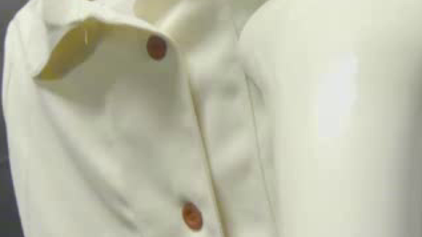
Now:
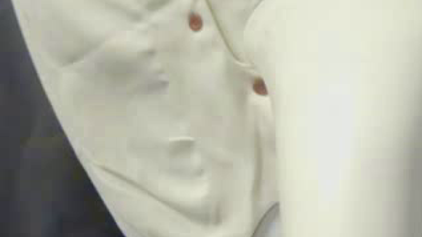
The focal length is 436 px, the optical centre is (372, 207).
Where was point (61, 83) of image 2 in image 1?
out of view
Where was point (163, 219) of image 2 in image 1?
out of view
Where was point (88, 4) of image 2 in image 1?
out of view
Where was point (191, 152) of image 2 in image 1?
out of view
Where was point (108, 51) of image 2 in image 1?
out of view
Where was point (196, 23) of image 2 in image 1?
out of view
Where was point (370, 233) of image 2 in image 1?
moved
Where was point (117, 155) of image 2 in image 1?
out of view
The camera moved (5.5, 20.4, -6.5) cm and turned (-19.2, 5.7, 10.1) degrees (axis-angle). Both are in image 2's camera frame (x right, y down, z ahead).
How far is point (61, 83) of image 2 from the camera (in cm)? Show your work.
In image 1: out of view, so can't triangulate
Depth ~ 33.2 cm
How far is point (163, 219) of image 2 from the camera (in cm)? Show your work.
In image 1: out of view, so can't triangulate
Depth ~ 40.8 cm
